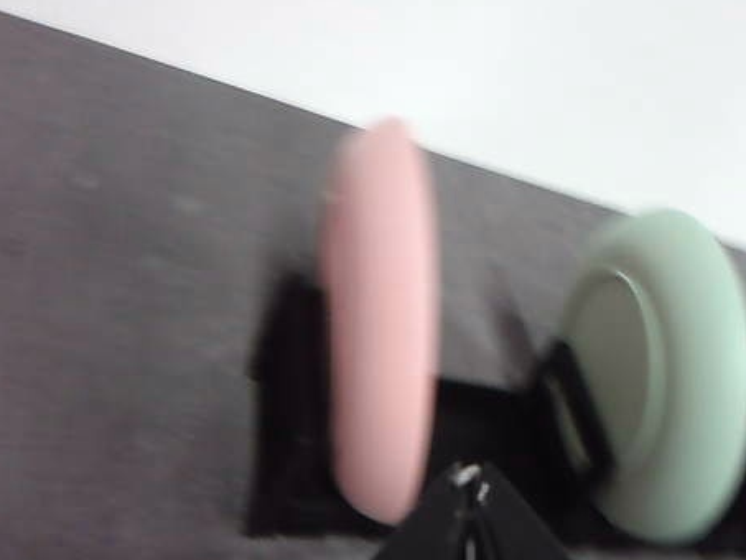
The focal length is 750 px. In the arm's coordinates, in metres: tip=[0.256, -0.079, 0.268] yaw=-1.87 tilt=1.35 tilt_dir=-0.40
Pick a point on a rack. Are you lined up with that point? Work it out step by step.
Rack: pixel (302, 442)
Where the gripper would land if lowered straight down: below the picture
Offset right in the picture ≈ -0.009 m
Offset up in the picture ≈ 0.159 m
Picture right, in the arm's axes = (cos(yaw), sin(yaw)) = (cos(-1.87), sin(-1.87)) = (-0.295, -0.956)
Picture up, in the arm's axes = (-sin(yaw), cos(yaw)) = (0.956, -0.295)
Move = offset right × picture right + offset up × picture up = -0.009 × (-0.295, -0.956) + 0.159 × (0.956, -0.295) = (0.155, -0.038) m
Target = tip + move = (0.256, -0.079) + (0.155, -0.038) = (0.411, -0.117) m
Distance to move = √(0.155² + (-0.038)²) = 0.160 m
Lined up (within 0.02 m)? 0.160 ≥ 0.02, so no
